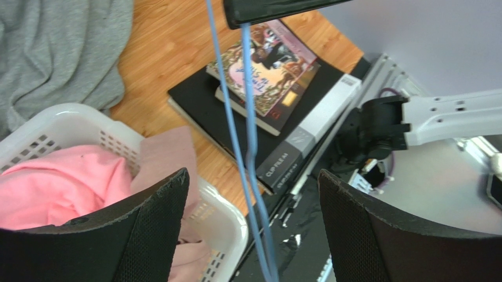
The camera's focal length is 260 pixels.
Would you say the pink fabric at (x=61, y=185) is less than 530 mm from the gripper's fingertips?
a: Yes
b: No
a
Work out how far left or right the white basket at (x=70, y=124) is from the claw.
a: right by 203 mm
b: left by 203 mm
b
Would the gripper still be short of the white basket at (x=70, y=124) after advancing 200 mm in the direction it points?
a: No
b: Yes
a
